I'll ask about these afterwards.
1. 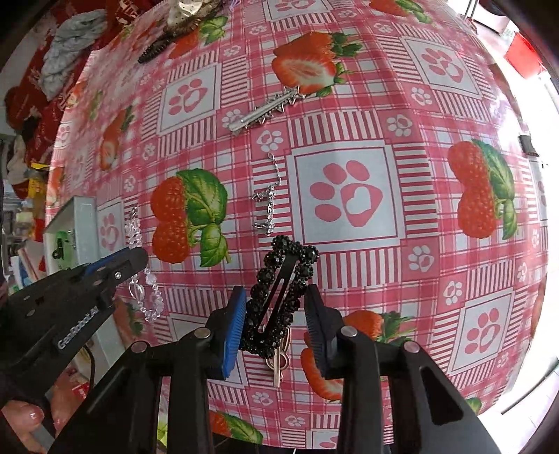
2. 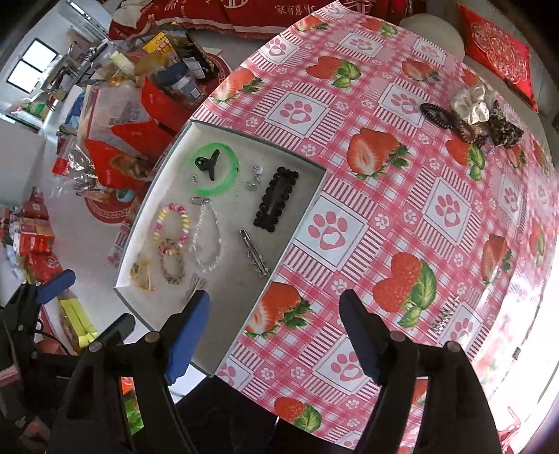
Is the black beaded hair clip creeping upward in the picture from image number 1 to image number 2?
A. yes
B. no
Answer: A
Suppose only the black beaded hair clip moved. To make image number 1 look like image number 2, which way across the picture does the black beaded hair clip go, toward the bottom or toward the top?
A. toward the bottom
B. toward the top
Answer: B
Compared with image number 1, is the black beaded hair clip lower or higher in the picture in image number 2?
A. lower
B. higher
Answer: B
